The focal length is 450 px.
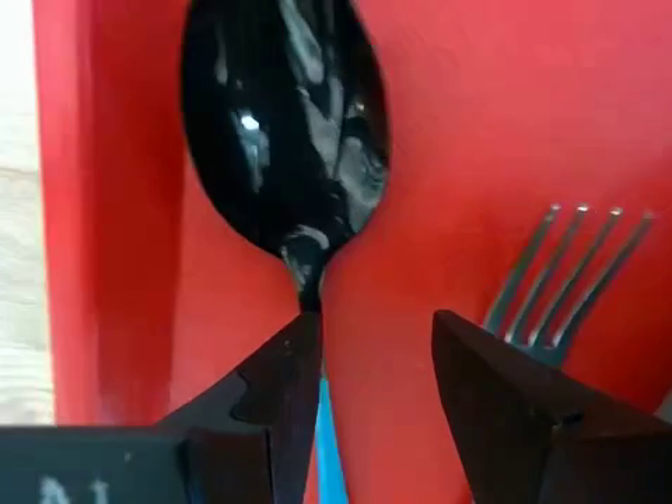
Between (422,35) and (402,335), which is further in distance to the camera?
(402,335)

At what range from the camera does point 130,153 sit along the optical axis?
3.68 inches

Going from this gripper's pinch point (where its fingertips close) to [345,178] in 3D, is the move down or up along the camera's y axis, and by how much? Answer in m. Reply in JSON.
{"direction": "up", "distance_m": 0.036}

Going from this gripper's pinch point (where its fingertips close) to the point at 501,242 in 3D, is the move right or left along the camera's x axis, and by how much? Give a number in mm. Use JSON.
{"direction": "right", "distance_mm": 33}

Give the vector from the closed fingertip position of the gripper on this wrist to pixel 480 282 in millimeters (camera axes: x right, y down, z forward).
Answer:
(28, -12, 6)

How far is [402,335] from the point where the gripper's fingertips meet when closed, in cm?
1.4

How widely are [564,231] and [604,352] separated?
0.04 metres

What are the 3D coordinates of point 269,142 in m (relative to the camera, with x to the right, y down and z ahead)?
(-0.014, -0.023, 0.097)

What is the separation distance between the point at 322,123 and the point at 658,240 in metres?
0.09

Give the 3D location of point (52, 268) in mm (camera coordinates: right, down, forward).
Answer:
(-57, 3, 90)

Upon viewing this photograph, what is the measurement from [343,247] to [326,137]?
0.03 m

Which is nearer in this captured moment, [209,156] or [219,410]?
[219,410]

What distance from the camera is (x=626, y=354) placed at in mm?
122

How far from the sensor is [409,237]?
111 millimetres

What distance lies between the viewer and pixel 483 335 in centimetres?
9.0

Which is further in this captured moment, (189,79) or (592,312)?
(592,312)

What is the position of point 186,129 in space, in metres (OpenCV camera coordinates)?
(-0.033, -0.027, 0.098)

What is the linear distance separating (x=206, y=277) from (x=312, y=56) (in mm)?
57

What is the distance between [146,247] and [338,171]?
47mm

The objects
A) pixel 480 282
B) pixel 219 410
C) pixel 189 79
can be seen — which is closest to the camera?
pixel 219 410

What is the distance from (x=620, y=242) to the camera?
0.11m

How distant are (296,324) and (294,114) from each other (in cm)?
4.4

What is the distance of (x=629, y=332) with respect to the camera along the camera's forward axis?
12.1 centimetres

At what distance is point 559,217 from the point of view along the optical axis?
112 mm

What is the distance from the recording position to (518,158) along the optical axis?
0.354 ft

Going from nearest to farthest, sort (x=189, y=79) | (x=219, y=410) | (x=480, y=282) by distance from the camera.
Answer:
(x=219, y=410) → (x=189, y=79) → (x=480, y=282)

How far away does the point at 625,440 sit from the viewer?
45 mm
